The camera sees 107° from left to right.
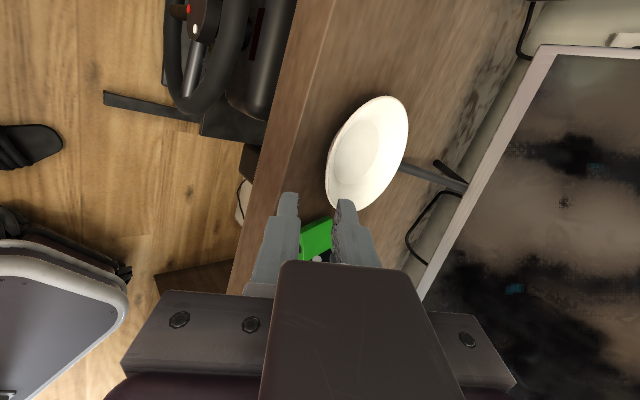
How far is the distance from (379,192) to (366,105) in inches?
4.12

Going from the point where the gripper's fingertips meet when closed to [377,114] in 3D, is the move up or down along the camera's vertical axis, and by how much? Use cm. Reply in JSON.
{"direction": "up", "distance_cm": 8.3}

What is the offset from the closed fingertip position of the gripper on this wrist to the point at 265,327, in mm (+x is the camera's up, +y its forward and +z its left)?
(-24, -96, 11)

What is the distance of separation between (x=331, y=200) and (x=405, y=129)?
10.4cm

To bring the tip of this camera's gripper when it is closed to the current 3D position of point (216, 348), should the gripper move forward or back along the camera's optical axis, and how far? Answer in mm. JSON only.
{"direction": "back", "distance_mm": 102}

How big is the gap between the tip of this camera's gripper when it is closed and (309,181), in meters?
0.060

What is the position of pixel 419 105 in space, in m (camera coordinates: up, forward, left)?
(0.107, 0.271, -0.113)

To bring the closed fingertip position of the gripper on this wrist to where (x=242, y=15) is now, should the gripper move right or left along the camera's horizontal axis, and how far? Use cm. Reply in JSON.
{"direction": "left", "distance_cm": 7.8}

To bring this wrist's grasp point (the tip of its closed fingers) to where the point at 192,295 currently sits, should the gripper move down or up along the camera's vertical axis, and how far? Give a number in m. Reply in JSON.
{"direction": "down", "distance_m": 0.018}

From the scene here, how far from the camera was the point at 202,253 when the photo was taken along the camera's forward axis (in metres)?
1.093

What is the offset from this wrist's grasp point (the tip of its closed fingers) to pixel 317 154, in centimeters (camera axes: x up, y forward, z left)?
(4.8, 4.5, -0.1)

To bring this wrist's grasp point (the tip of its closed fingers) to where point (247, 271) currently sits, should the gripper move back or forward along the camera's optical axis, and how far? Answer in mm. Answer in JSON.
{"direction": "forward", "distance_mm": 75}

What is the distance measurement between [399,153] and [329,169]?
0.100 m

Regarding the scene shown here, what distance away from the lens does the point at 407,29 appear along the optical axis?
202 mm

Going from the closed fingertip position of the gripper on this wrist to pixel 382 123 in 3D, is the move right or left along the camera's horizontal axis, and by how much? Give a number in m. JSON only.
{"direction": "right", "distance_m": 0.061}

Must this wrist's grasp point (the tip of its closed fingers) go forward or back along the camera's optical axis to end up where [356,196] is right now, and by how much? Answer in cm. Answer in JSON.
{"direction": "forward", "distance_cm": 8.5}

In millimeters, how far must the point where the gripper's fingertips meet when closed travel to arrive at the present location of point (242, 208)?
960

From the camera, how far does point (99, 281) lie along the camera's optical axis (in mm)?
658

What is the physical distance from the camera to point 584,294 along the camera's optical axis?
0.811 ft

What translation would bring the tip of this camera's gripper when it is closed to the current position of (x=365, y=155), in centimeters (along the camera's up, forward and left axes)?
(5.3, 7.7, -4.8)
